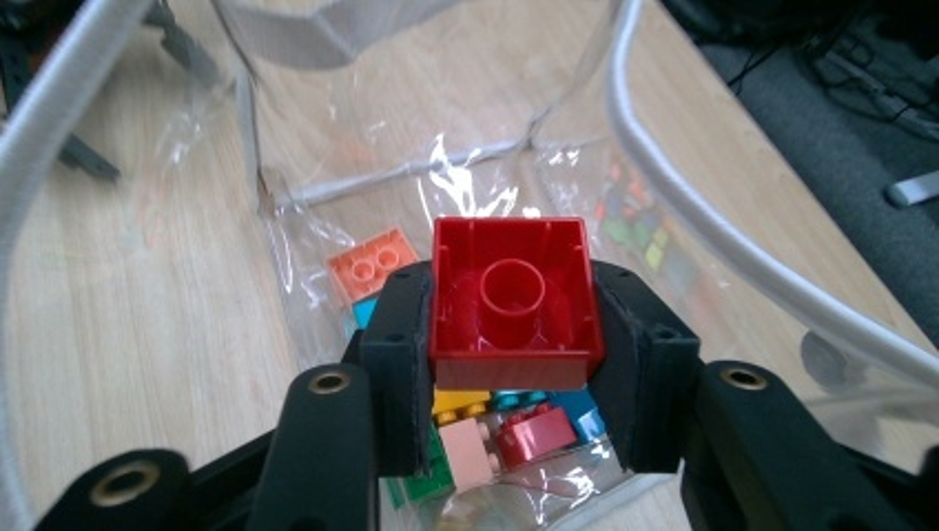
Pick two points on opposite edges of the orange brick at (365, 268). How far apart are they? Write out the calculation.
Actual size ≈ 4.8 cm
Edges: (338, 282), (411, 246)
Apparent size = sqrt((411 - 338)^2 + (282 - 246)^2) = 81 px
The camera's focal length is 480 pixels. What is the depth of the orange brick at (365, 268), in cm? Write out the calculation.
Depth = focal length * actual size / apparent size = 480 * 4.8 / 81 = 28.4 cm
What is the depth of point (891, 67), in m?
1.616
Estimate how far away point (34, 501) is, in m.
0.226
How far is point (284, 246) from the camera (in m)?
0.299
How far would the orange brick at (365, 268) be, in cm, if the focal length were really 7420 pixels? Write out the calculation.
Depth = focal length * actual size / apparent size = 7420 * 4.8 / 81 = 439.7 cm
